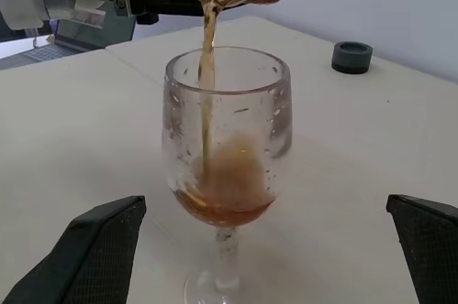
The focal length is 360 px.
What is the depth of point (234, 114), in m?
0.164
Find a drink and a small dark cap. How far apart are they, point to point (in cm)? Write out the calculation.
Drink: pixel (222, 195), depth ≈ 18.8 cm
Small dark cap: pixel (351, 57), depth ≈ 61.2 cm
Gap in the image plane ≈ 29.7 cm
Depth gap = 61.2 - 18.8 = 42.4 cm
Total distance = √(gap in the image plane² + depth gap²) = √(29.7² + 42.4²) = 51.8 cm
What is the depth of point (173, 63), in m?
0.182
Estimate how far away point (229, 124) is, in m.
0.167
